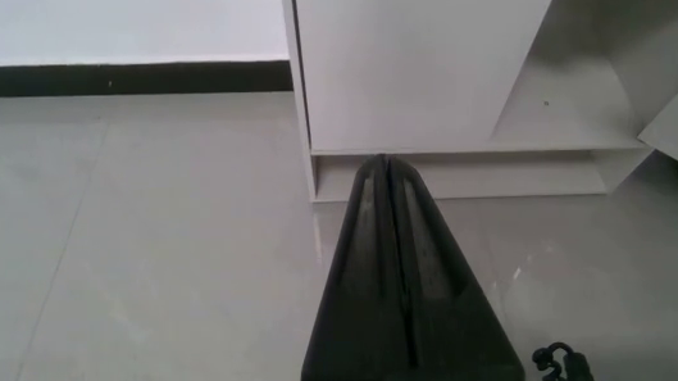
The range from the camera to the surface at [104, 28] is 68 cm.
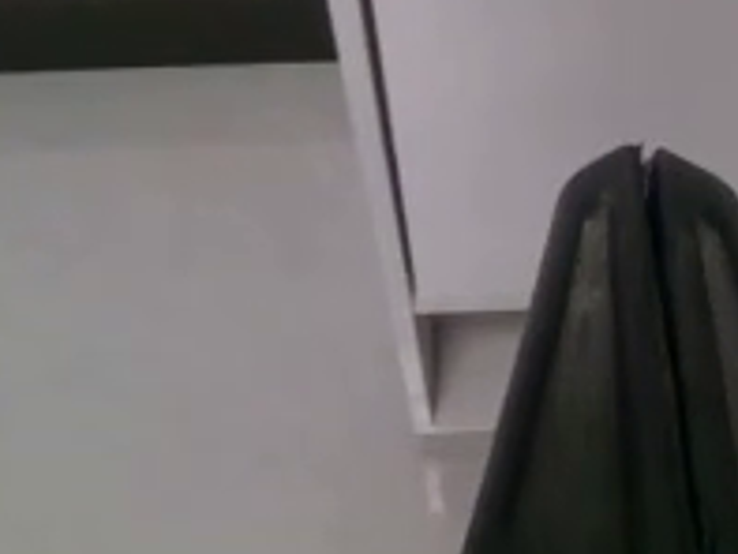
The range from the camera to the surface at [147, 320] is 67 cm.
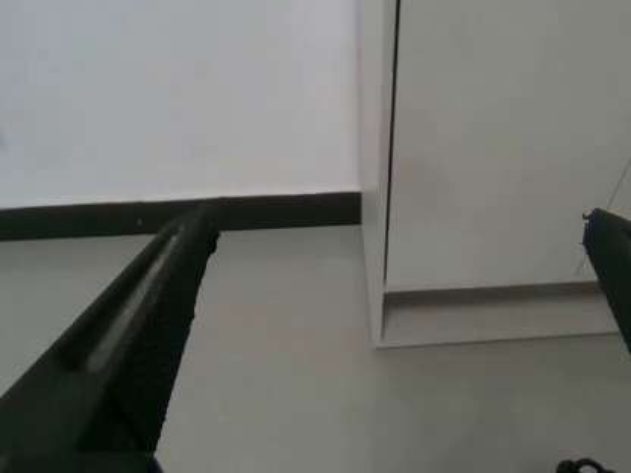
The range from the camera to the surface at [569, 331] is 66 cm.
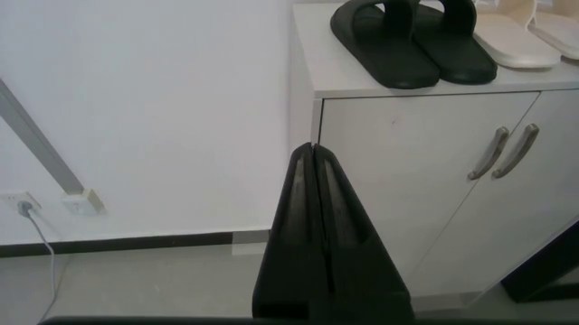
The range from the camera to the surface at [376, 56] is 31 cm.
